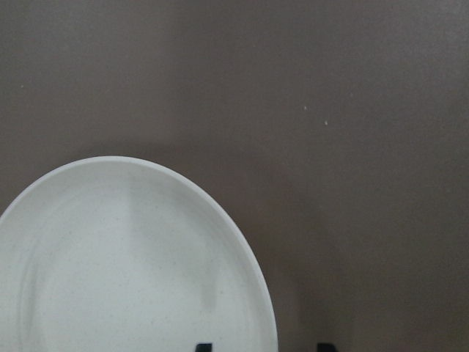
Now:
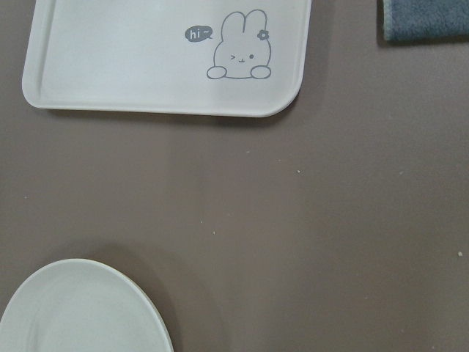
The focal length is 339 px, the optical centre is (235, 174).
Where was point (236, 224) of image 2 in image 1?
[365, 108]
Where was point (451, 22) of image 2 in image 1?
out of view
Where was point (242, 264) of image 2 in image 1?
[375, 168]
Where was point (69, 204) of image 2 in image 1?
[90, 93]
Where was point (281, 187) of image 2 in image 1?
[444, 49]
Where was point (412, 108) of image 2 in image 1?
out of view
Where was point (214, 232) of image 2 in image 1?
[327, 123]
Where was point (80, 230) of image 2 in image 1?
[105, 129]
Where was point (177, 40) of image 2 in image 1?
out of view
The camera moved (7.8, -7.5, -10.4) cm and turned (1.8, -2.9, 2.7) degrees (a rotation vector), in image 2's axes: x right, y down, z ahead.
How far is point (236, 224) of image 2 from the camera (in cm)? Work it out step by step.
In image 1: (365, 108)
Lens distortion: small
Without the rotation = (365, 108) rotated by (-1.8, 2.9, -2.7) degrees = (381, 111)
Disparity in x = 381 − 236 = 145 px
Pixels from centre = 381 − 235 = 146 px
Depth = (focal length × move right − pixels from centre × move ahead) ÷ disparity = (339 × 7.8 − 146 × (-10.4)) ÷ 145 = (2644.2 − (-1518.4)) ÷ 145 = 4162.6 ÷ 145 = 28.7 cm
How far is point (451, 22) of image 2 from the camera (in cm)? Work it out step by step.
In image 1: out of view, so can't triangulate
Estimated depth ≈ 23.7 cm
